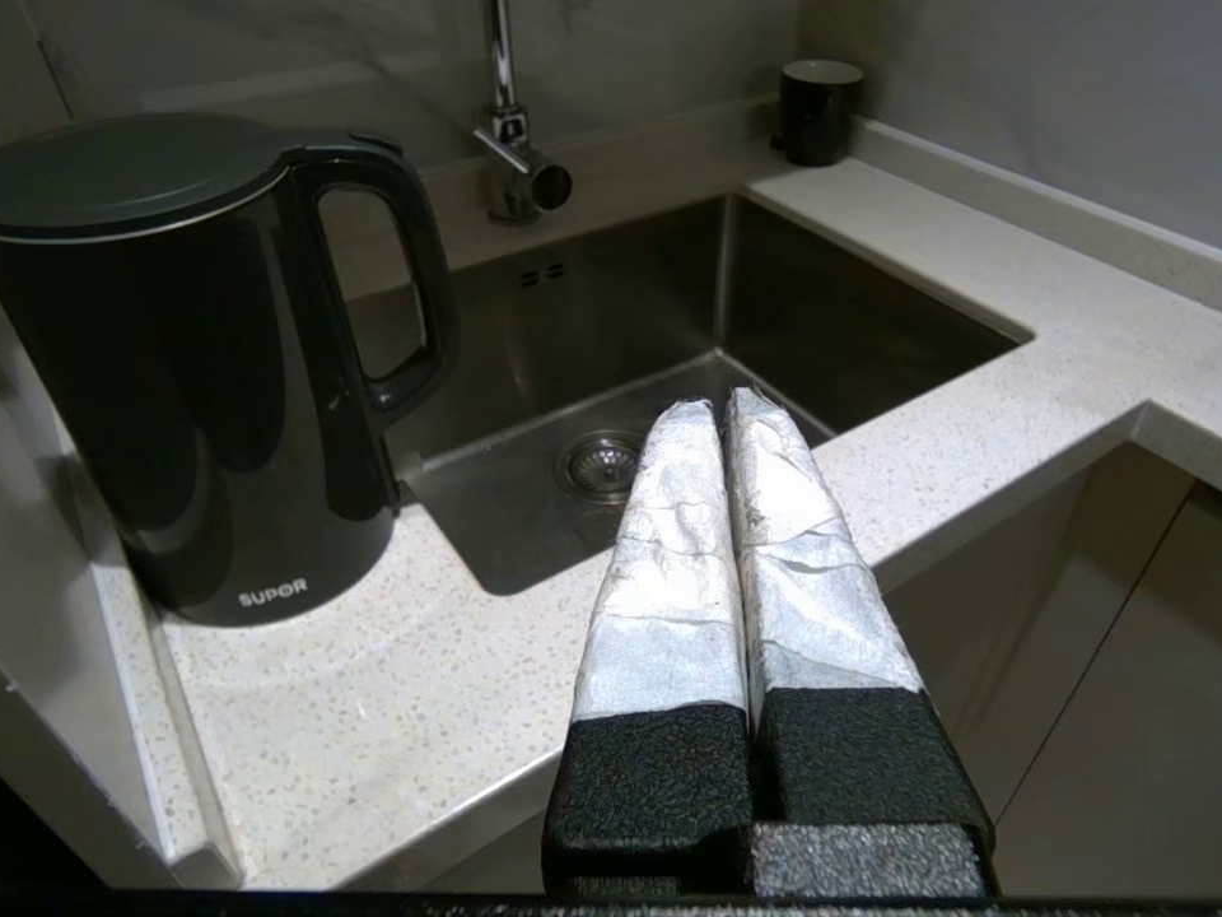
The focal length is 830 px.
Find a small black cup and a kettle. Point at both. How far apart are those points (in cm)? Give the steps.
Small black cup: at (816, 80), depth ~ 90.4 cm
Kettle: at (131, 224), depth ~ 31.1 cm
Gap in the image plane ~ 50.5 cm
Depth gap = 90.4 - 31.1 = 59.3 cm
Straight-line distance = sqrt(gap in the image plane**2 + depth gap**2) = sqrt(50.5**2 + 59.3**2) = 77.9 cm
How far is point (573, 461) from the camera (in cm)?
90.6
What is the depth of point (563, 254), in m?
0.853
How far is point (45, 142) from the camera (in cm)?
36.7
